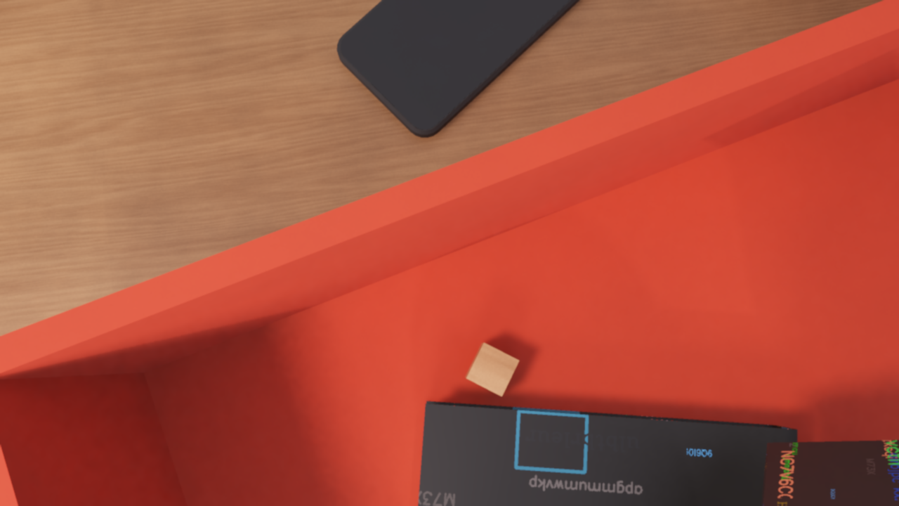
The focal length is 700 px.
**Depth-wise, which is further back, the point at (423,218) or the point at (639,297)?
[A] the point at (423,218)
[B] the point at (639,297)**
B

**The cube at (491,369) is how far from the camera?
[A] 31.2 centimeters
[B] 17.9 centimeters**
A

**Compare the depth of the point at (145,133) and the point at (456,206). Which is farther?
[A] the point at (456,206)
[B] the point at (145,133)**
B

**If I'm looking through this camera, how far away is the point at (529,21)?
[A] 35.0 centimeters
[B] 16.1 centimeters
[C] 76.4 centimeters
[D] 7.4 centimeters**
A

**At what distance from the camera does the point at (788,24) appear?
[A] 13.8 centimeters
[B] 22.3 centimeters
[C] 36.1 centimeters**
C

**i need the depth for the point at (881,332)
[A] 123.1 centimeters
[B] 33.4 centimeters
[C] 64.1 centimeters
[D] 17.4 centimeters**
B

